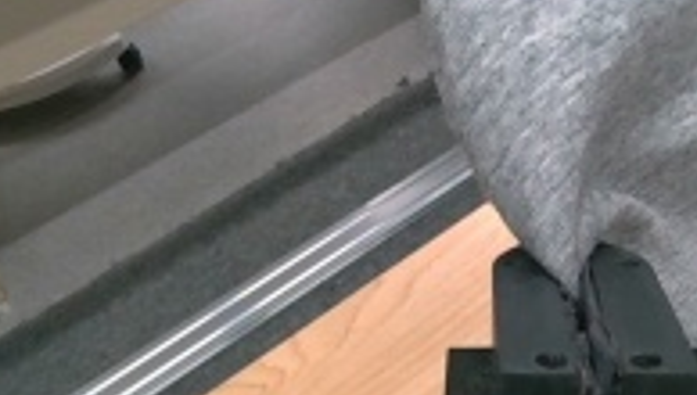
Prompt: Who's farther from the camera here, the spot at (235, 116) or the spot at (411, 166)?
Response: Probably the spot at (235, 116).

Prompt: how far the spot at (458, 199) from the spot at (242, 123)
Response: Straight line: 49 cm.

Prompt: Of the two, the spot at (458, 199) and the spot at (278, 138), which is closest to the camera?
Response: Closer: the spot at (458, 199)

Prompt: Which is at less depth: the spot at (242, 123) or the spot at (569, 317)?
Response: It's the spot at (569, 317).

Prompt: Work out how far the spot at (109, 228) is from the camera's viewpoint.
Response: Around 147 cm.

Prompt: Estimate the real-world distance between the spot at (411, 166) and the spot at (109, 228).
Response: I get 54 cm.

